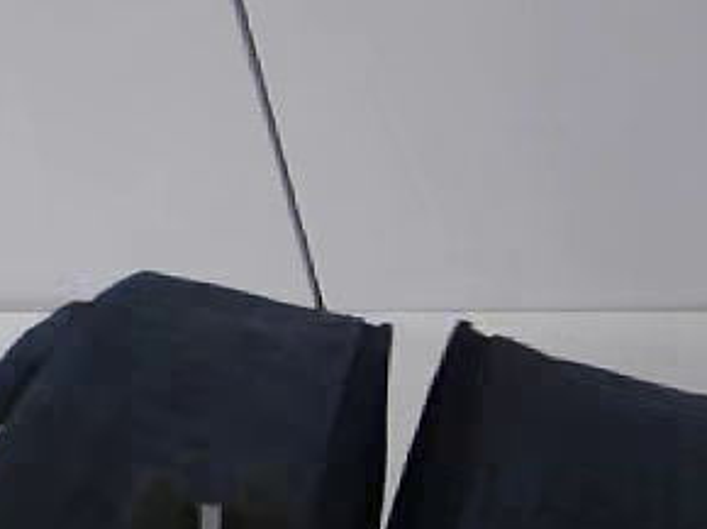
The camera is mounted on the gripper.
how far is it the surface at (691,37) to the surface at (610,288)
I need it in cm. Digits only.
11.0
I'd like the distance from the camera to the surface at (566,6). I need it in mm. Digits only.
396
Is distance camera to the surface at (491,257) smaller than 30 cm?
Nope.
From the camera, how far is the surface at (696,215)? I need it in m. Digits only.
0.441
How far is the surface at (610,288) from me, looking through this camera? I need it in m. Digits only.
0.470
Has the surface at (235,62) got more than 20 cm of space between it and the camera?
Yep.
